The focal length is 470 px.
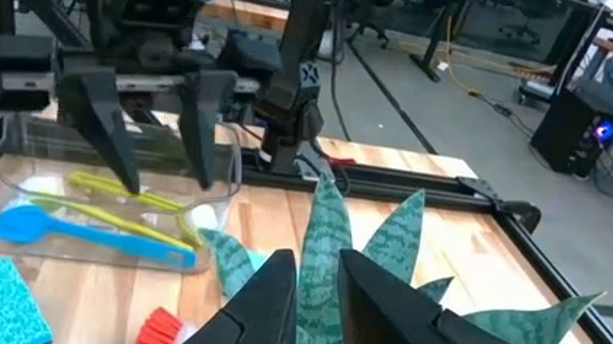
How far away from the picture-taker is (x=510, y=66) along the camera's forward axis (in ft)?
17.51

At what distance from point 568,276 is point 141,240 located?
92.59 inches

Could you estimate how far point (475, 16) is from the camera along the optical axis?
5.16 m

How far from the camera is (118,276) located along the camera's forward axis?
46.2 cm

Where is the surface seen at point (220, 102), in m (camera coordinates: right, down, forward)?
(-0.060, -0.048, 0.323)

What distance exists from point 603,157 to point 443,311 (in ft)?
13.22

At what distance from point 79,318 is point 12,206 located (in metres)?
0.12

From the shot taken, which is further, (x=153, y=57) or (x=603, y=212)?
(x=603, y=212)

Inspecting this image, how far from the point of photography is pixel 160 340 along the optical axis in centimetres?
37.8

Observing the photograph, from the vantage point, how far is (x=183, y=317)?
1.452 feet

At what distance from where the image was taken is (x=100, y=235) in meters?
0.45

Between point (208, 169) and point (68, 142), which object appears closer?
point (208, 169)

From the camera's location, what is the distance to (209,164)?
0.31 meters

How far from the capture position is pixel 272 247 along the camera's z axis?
56.9cm

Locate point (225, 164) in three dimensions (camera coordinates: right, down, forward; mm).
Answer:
(-104, -9, 598)

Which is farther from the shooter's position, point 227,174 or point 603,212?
point 603,212

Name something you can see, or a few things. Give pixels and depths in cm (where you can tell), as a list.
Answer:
- yellow brush (118, 193)
- blue brush (83, 231): 44.3 cm

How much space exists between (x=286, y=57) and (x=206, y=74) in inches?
11.39
